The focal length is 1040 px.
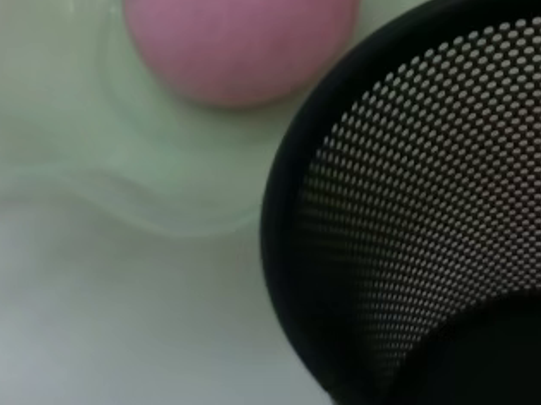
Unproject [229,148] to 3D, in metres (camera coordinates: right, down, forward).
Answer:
(-0.011, -0.015, 0.289)

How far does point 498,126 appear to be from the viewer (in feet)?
0.610

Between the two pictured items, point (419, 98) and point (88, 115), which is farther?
point (88, 115)

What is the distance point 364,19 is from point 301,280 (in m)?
0.167

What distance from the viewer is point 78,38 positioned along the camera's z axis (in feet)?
1.049

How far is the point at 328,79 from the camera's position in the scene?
16.0cm

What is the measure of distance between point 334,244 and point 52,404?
11.3 cm

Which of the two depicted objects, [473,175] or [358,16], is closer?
[473,175]

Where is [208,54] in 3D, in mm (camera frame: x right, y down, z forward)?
(-15, -37, 262)

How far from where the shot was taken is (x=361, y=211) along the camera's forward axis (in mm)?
182

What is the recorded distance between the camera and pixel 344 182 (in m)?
0.172

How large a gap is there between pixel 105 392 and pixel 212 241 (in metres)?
0.049

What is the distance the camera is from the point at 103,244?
284 mm

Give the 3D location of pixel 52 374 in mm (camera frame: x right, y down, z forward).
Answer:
(-55, 44, 264)

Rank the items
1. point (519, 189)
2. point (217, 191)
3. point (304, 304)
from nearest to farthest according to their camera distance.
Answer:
point (304, 304), point (519, 189), point (217, 191)

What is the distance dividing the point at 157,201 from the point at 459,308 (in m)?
0.094

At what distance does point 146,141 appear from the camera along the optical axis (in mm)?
297

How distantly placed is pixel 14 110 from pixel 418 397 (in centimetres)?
15.1

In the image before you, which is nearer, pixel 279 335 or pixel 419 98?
pixel 419 98

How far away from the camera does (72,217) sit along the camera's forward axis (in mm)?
292

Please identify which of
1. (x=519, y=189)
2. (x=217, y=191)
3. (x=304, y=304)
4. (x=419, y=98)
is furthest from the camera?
(x=217, y=191)

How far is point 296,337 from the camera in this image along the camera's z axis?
137 mm

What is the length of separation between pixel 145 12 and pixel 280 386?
10.1cm
